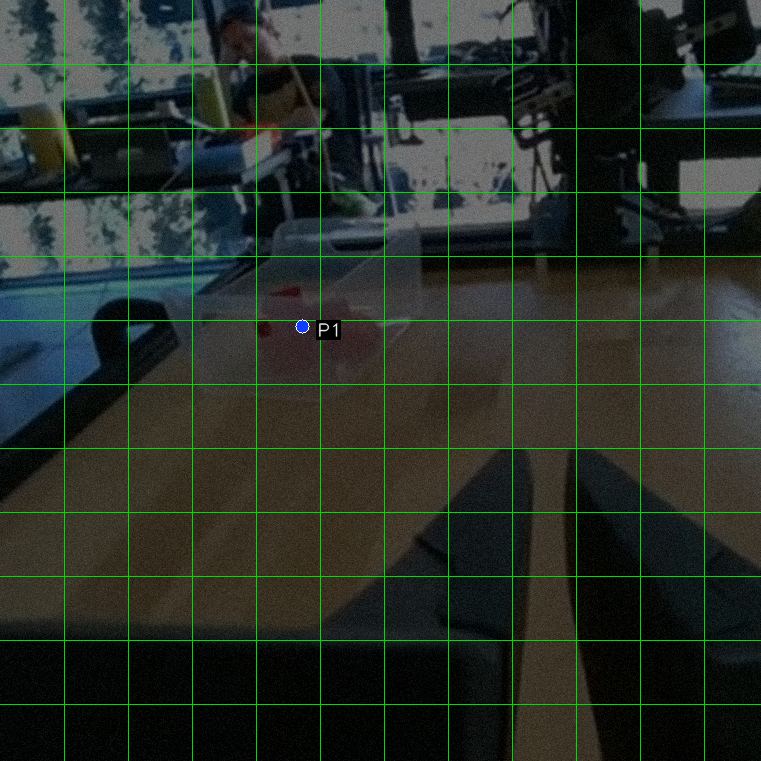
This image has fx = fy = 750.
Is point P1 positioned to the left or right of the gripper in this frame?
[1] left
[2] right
[1] left
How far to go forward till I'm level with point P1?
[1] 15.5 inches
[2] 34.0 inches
[1] 15.5 inches
